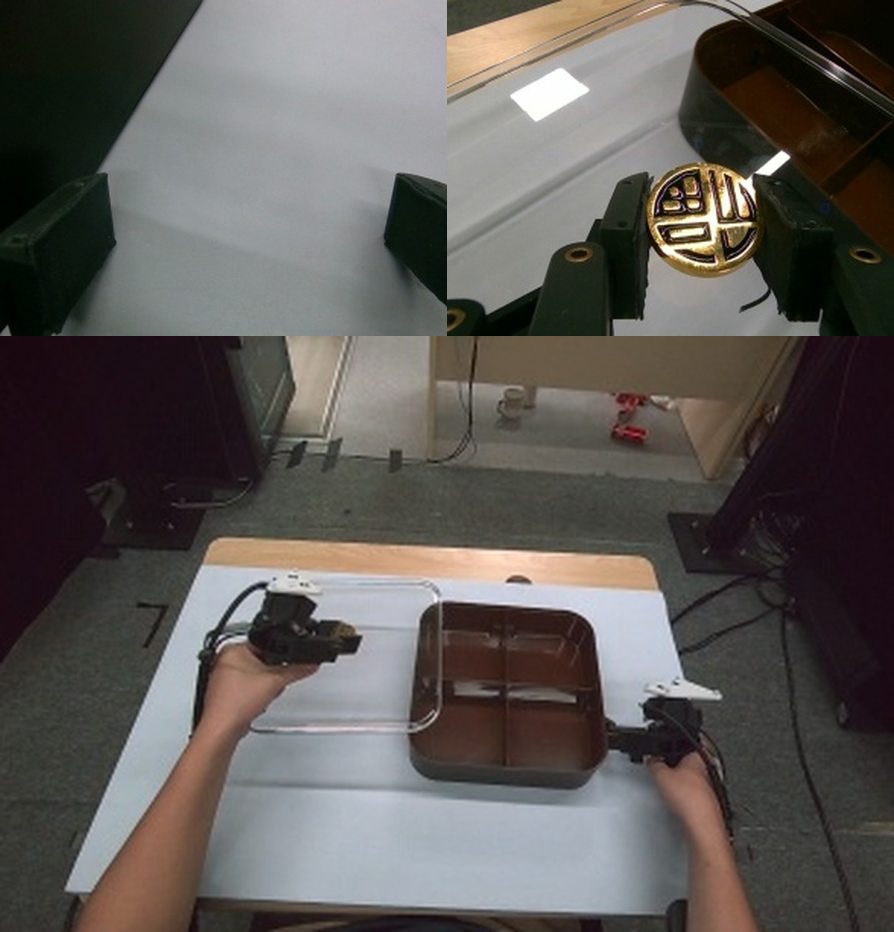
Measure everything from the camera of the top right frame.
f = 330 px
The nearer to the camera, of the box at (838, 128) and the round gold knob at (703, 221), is the round gold knob.
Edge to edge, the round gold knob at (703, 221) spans 3.1 centimeters.
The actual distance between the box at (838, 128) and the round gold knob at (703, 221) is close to 24.7 centimeters.
